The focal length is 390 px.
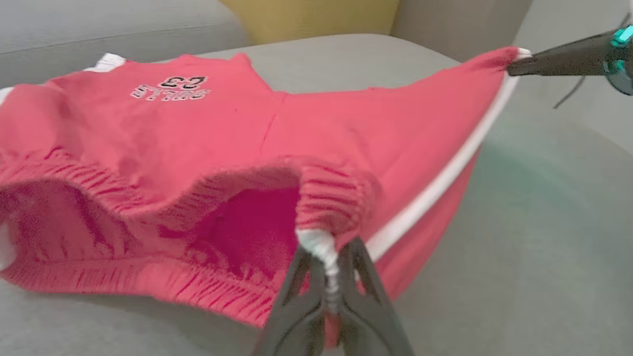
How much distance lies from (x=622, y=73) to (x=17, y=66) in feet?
1.96

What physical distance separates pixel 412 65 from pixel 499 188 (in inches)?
9.66

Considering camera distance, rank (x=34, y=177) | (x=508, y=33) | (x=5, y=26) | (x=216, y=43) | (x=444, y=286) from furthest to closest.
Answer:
1. (x=508, y=33)
2. (x=216, y=43)
3. (x=5, y=26)
4. (x=444, y=286)
5. (x=34, y=177)

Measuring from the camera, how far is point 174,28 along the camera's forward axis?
600 mm

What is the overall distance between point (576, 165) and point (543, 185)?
3.13 inches

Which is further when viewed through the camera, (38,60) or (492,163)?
(38,60)

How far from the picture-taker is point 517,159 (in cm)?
36.9

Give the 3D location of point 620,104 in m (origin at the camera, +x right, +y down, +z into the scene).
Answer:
(0.718, -0.176, 0.899)

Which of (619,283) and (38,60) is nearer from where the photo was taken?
(619,283)

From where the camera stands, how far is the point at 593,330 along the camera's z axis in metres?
0.24

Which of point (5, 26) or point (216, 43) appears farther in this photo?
point (216, 43)

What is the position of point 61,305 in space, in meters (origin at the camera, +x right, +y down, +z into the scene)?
(-0.116, 0.058, 0.174)

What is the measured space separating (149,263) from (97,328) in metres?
0.04

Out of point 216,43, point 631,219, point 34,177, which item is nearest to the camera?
point 34,177

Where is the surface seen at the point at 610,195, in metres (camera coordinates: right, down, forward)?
(0.286, 0.016, 0.364)

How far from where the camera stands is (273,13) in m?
0.72

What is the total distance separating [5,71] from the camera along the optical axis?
1.510 ft

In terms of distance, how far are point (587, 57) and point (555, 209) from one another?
0.399 ft

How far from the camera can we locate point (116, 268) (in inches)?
6.99

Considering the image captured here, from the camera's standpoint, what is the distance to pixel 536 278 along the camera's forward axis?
0.836 feet

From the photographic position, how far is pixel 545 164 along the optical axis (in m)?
0.38

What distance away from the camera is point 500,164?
0.35 meters

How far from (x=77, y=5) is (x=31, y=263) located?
0.48 meters
